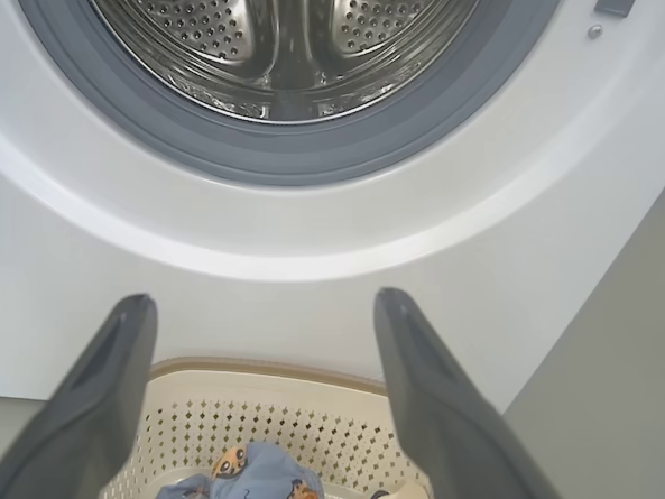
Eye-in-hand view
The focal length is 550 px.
> Which is further into the scene, the point at 53,66 or the point at 360,375?
point at 360,375
> State how much farther from the camera the point at 538,372 is than the point at 250,341. In cm, please. No need to be exact.
22
> What's the distance from my viewpoint to the point at 230,329 (cm)? No need to be exact.
45
> Tell me the distance between the camera and the point at 555,464. In cm, please. No need to be exact.
59
> How far away does the point at 246,434 sit from the point where this was shot (cm)? No need to be exact.
49
